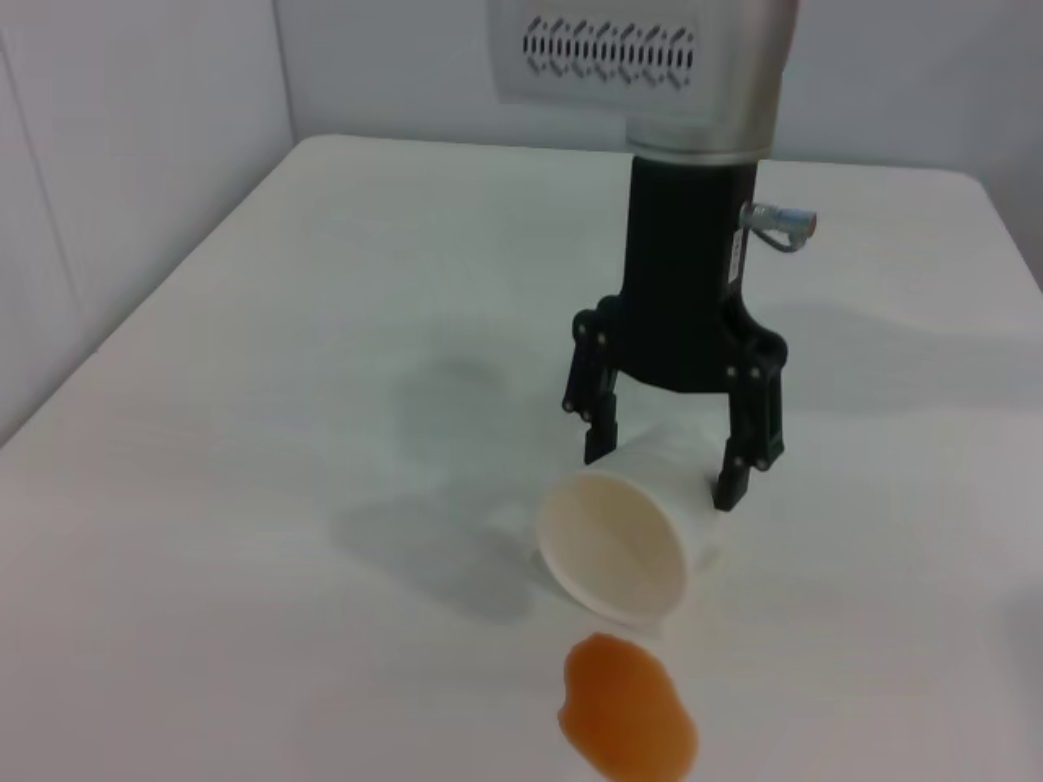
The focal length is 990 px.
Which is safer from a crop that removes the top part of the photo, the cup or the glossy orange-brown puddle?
the glossy orange-brown puddle

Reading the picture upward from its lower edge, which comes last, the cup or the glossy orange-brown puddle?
the cup

